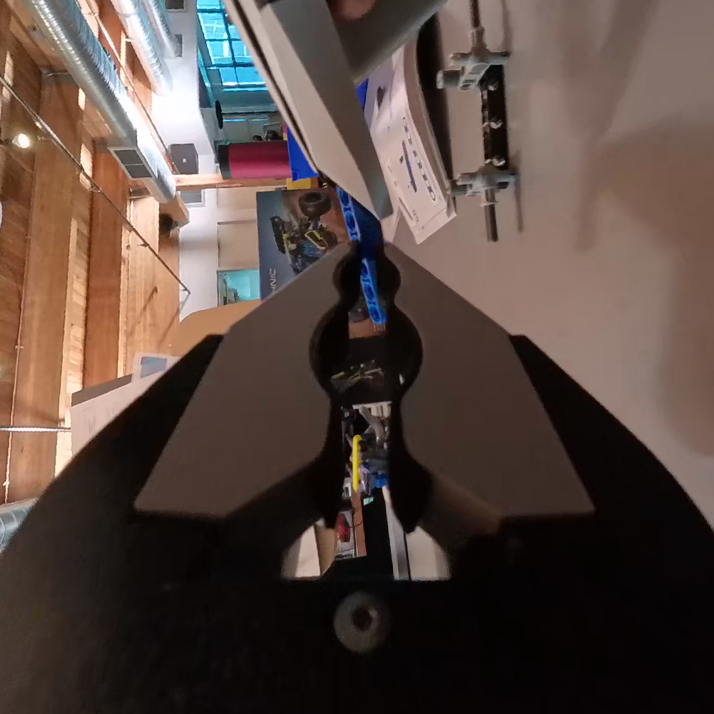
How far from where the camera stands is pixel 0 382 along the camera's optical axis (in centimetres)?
403.7

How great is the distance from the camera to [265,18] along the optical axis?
99 mm

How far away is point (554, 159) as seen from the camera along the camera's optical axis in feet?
0.513

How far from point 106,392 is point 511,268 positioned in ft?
2.330

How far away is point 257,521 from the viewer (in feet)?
0.225

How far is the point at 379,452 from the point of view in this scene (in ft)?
1.440

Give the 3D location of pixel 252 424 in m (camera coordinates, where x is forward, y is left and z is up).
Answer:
(0.080, 0.017, -0.010)

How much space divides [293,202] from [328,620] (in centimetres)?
52.8

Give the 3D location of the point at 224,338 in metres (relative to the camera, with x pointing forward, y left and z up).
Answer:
(0.097, 0.027, 0.005)

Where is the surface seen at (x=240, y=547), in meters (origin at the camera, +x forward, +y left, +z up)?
(0.066, 0.015, -0.024)

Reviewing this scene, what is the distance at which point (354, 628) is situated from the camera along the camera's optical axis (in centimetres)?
5.6

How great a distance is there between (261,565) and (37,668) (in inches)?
0.93

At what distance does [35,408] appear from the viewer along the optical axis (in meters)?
4.259

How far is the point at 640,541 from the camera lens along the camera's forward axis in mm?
64

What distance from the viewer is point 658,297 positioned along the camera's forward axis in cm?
11.9
